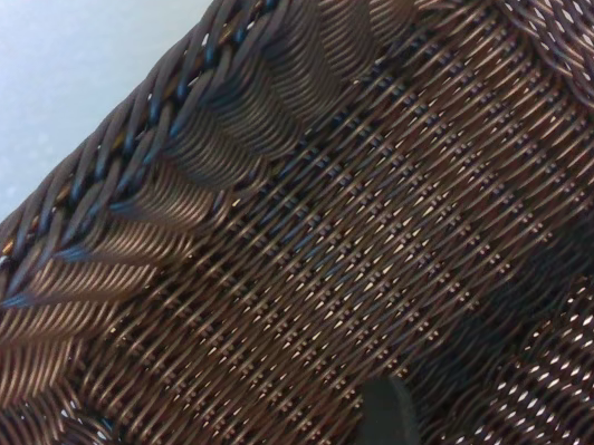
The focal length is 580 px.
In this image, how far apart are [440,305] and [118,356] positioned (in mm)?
141

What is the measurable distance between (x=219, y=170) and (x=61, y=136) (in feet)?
0.212

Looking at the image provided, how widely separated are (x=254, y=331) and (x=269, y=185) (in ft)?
0.210

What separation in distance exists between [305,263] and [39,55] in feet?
0.443

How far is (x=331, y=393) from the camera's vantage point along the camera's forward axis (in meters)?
0.256

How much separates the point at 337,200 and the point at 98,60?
11.1 cm

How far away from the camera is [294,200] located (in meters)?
0.243

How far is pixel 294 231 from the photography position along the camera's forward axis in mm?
245

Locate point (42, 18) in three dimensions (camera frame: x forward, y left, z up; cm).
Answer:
(22.4, 9.8, 7.9)

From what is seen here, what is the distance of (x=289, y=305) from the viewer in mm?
249

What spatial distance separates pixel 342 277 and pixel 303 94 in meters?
0.079

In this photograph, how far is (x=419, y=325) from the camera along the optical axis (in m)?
0.255

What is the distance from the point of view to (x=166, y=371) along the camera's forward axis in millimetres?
250

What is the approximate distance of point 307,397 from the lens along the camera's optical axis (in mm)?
256

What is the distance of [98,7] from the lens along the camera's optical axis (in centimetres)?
22.5

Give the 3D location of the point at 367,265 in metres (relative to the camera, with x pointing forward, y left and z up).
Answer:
(0.250, -0.031, -0.019)

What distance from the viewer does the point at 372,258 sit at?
24.9cm

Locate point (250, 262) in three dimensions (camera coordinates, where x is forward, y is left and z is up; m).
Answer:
(0.246, 0.020, -0.017)
